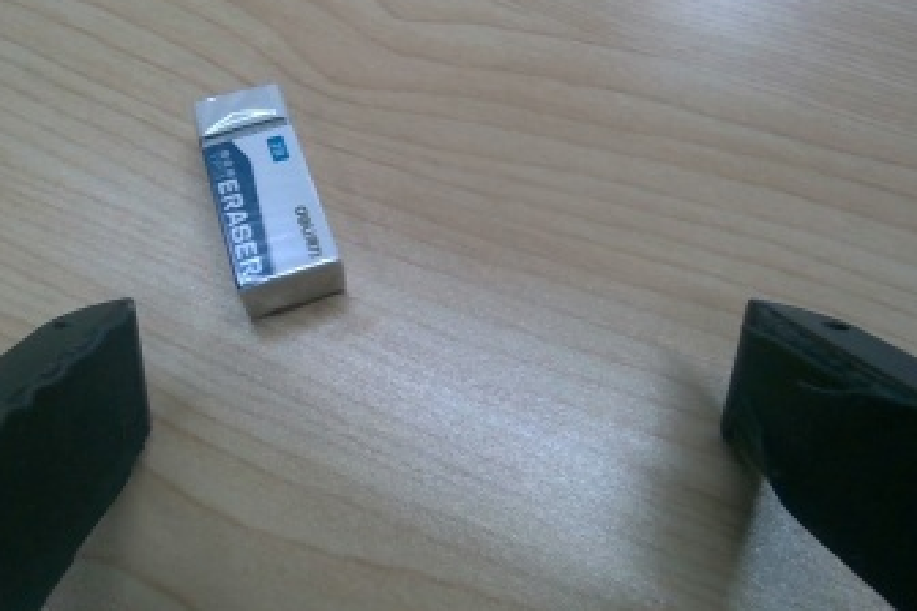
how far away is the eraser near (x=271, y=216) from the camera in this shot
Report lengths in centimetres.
The camera is 10.2 centimetres from the eraser near (x=271, y=216).
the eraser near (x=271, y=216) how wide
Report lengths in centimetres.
I'd say 1.7 centimetres.
